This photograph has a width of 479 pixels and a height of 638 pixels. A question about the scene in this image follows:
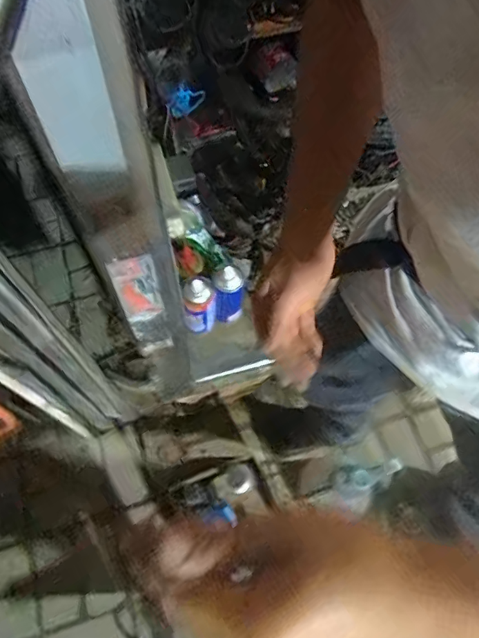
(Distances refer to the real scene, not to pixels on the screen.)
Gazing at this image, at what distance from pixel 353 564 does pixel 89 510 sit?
3.598ft

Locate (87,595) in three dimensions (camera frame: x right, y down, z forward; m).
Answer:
(-0.337, 0.609, 1.123)

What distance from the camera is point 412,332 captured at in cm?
50.1

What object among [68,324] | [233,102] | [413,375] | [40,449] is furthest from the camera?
[68,324]

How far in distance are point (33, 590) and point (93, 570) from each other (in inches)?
5.32

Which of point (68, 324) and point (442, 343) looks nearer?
point (442, 343)

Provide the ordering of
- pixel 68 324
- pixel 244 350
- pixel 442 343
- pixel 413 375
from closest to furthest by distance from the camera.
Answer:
pixel 442 343, pixel 413 375, pixel 244 350, pixel 68 324

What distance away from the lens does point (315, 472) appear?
1.229 meters

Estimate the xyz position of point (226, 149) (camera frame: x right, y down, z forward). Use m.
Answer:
(-0.026, -0.334, 0.963)

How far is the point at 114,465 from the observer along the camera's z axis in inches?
47.41

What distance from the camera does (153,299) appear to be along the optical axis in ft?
2.072

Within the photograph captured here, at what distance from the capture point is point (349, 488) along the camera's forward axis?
0.969m

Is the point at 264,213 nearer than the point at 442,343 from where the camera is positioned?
No

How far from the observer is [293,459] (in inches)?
49.06

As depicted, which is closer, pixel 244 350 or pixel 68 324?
pixel 244 350

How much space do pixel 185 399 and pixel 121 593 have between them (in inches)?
17.28

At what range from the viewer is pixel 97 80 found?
1.087 ft

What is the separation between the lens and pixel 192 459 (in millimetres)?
1245

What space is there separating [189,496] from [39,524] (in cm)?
36.4

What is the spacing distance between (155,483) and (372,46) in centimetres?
106.6

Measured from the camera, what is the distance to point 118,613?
3.542ft

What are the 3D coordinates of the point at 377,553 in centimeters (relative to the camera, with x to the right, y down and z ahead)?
(5.7, 9.7, 21.3)

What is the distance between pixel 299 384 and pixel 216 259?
0.563 meters
